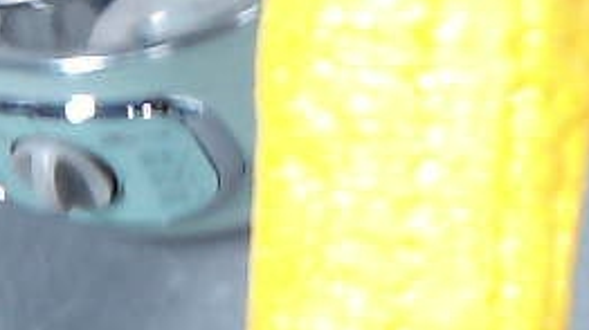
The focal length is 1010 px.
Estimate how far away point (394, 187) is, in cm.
9.7
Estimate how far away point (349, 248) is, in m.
0.10
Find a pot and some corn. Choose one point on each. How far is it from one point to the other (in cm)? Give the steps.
Pot: at (77, 63), depth ≈ 34.9 cm
Corn: at (421, 241), depth ≈ 9.7 cm
Gap in the image plane ≈ 13.0 cm
Depth gap = 34.9 - 9.7 = 25.2 cm
Distance = sqrt(gap in the image plane^2 + depth gap^2) = sqrt(13.0^2 + 25.2^2) = 28.4 cm
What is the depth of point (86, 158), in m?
0.37
